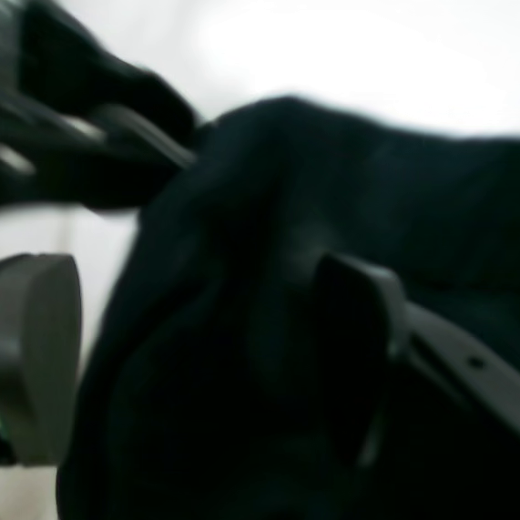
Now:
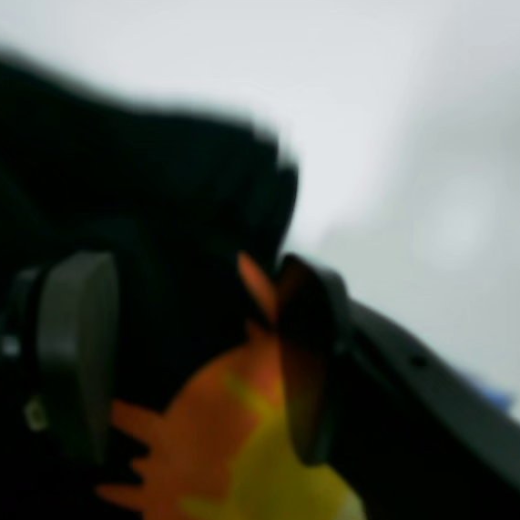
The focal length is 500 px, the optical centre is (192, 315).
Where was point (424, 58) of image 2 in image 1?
out of view
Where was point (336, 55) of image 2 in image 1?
out of view
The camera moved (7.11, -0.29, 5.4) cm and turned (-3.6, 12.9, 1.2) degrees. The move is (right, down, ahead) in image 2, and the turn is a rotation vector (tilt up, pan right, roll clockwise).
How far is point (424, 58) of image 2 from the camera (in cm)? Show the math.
In image 1: out of view, so can't triangulate
Depth by eye ≈ 18.2 cm
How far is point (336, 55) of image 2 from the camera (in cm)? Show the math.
In image 1: out of view, so can't triangulate
Depth by eye ≈ 19.0 cm
